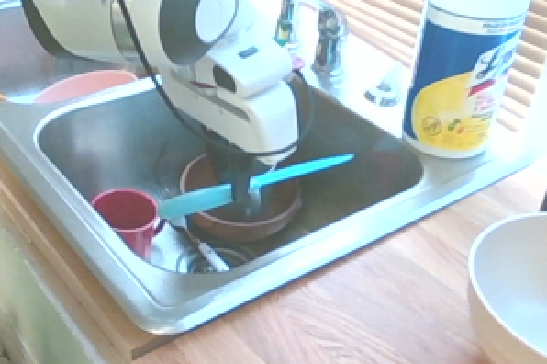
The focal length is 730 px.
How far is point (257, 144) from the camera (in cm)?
72.0
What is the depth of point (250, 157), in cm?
80.1
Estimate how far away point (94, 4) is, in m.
0.607
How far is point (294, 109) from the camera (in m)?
0.701
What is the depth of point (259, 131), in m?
0.695
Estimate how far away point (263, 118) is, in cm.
68.5
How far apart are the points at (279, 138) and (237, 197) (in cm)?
14.5
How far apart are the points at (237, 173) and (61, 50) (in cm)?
25.0
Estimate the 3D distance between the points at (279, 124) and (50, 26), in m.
0.232
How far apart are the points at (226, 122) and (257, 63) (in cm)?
8.9
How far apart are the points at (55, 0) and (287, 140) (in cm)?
25.4
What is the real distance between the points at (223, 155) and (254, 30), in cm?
16.5
